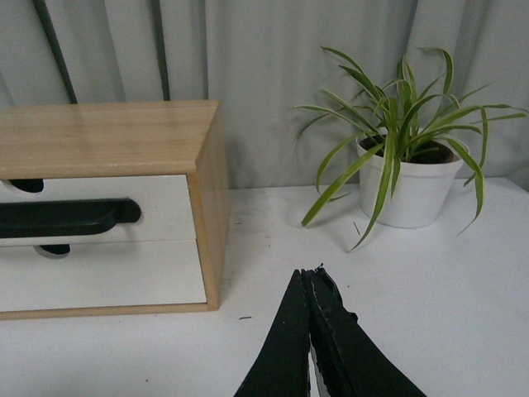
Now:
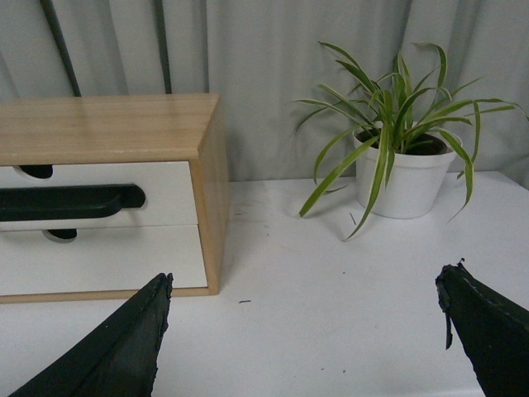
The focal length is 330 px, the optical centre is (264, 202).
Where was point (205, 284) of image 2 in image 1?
[204, 299]
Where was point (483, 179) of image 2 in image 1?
[490, 186]
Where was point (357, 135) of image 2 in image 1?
[361, 142]
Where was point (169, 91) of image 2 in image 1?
[167, 98]
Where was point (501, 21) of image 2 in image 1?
[509, 24]
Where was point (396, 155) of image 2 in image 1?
[401, 164]
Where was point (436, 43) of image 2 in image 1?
[442, 48]
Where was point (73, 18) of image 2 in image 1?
[69, 24]
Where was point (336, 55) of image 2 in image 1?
[339, 60]
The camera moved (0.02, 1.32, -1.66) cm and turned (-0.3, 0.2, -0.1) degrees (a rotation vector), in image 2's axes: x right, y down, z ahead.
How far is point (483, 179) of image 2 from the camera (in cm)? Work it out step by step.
Same point in image 1: (490, 186)
Lens distortion: small
Corrected for the turn = (490, 186) rotated by (0.3, -0.2, 0.1) degrees = (488, 185)
Shift in y = 185 − 179 = 6 px, too small to triangulate
Depth ≈ 71.1 cm
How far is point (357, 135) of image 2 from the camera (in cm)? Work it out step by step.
Same point in image 1: (361, 142)
Lens distortion: small
Corrected for the turn = (361, 142) rotated by (0.3, -0.2, 0.1) degrees = (360, 140)
Shift in y = 140 − 135 = 5 px, too small to triangulate
Depth ≈ 59.5 cm
